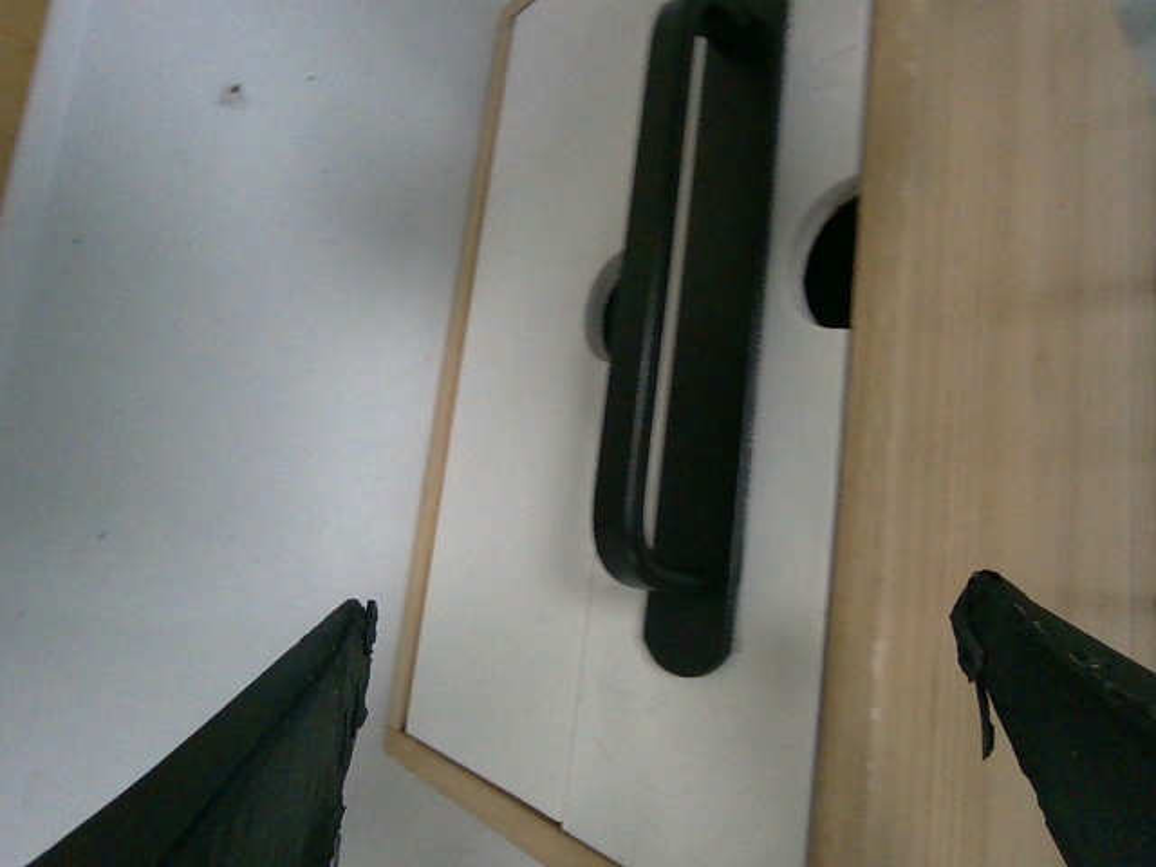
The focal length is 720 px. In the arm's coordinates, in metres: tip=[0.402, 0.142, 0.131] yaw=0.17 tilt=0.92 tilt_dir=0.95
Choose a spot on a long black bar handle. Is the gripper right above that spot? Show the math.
Long black bar handle: pixel (672, 31)
Spot straight below the gripper: (193, 528)
Gap right in the image ≈ 0.069 m
Gap up in the image ≈ 0.140 m
Image right, in the arm's axes = (cos(yaw), sin(yaw)) = (cos(0.17), sin(0.17)) = (0.986, 0.169)
Image up, in the arm's axes = (-sin(yaw), cos(yaw)) = (-0.169, 0.986)
Move = gap right × image right + gap up × image up = 0.069 × (0.986, 0.169) + 0.140 × (-0.169, 0.986) = (0.044, 0.150) m
New position = tip + move = (0.402, 0.142) + (0.044, 0.150) = (0.446, 0.292) m
Distance to move = √(0.044² + 0.150²) = 0.156 m
Lined up (within 0.02 m)? 0.156 ≥ 0.02, so no
